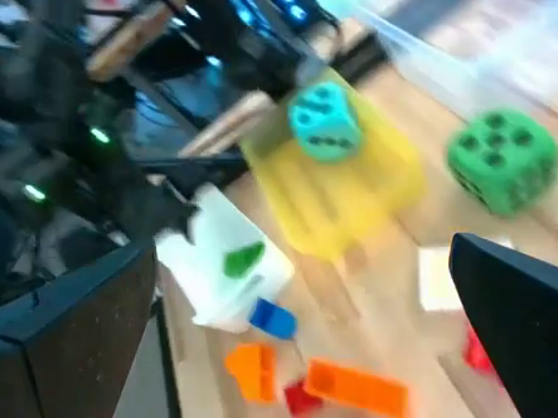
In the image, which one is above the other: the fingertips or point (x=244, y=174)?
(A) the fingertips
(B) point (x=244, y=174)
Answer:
B
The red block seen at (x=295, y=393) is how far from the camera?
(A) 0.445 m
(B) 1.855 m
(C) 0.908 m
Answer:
A
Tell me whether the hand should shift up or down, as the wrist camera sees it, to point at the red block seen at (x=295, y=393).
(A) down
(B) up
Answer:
A
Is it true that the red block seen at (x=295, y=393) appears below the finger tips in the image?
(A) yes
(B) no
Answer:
A
